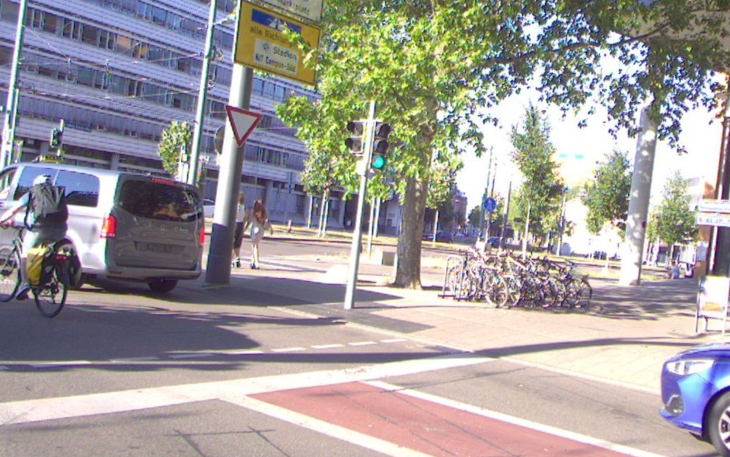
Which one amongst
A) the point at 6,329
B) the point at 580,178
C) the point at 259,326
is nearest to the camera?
the point at 6,329

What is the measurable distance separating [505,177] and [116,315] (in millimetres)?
43857

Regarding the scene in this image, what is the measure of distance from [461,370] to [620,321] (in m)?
9.07

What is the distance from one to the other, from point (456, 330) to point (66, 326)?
5.68m

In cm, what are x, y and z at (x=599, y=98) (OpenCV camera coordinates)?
(555, -296, 1723)

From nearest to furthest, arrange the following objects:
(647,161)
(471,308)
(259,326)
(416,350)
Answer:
(416,350), (259,326), (471,308), (647,161)

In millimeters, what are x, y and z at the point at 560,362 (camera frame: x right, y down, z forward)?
(2689, 1774, 10026)

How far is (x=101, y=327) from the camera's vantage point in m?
9.39

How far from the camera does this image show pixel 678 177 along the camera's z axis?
5129 centimetres

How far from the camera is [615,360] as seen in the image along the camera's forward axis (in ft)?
34.1

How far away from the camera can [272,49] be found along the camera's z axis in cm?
1537

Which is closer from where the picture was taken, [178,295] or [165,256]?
[165,256]

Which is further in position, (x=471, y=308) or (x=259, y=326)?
(x=471, y=308)

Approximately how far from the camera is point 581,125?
1739 centimetres

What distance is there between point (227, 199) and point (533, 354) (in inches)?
2737

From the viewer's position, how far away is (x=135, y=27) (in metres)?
67.8

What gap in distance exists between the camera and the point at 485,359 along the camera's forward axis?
32.6ft

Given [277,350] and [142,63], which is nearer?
[277,350]

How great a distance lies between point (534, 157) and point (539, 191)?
171cm

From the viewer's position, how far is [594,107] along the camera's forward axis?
17.2 metres

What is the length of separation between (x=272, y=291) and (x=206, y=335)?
5.38 metres

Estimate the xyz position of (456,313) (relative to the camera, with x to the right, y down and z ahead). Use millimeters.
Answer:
(1721, 1519, 13854)

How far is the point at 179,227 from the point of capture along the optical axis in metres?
12.3
